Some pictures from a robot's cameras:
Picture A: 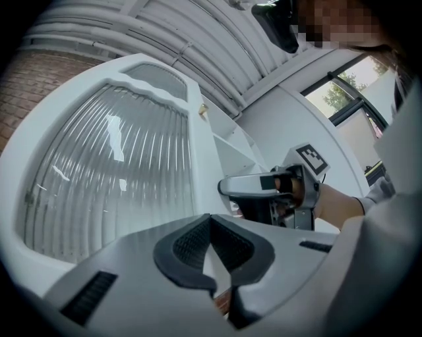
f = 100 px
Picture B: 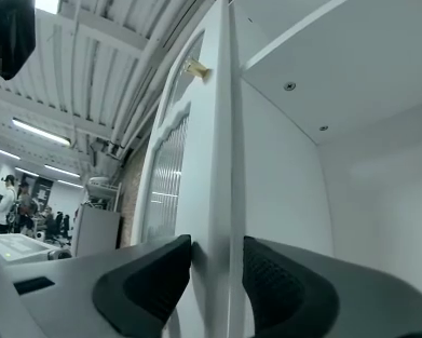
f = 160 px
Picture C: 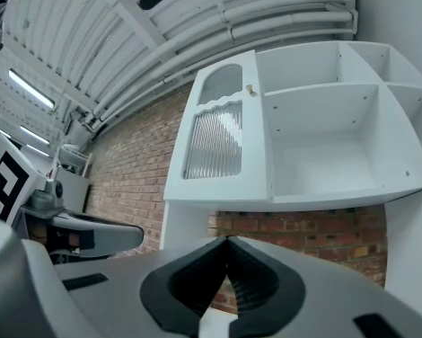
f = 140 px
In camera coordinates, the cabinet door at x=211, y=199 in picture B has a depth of 11.3 centimetres.
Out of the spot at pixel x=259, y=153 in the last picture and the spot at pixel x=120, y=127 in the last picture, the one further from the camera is the spot at pixel x=120, y=127 in the last picture.
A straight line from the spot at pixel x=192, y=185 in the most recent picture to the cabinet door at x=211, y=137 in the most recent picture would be 15.6 centimetres long.
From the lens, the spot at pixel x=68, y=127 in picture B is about 230.1 centimetres away.
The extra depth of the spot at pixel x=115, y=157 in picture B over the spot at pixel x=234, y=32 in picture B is 270.4 centimetres.
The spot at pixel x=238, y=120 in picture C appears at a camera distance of 37.7 centimetres.
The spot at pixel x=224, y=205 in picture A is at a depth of 14.4 centimetres.
